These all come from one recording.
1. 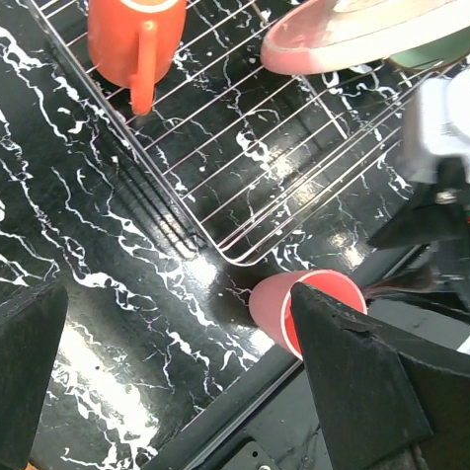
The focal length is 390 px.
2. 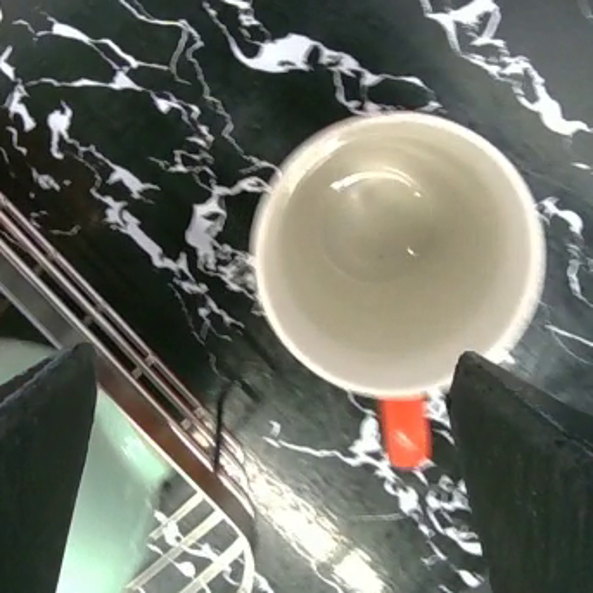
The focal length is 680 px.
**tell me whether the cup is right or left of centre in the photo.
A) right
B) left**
A

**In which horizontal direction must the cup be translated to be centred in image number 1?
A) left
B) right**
B

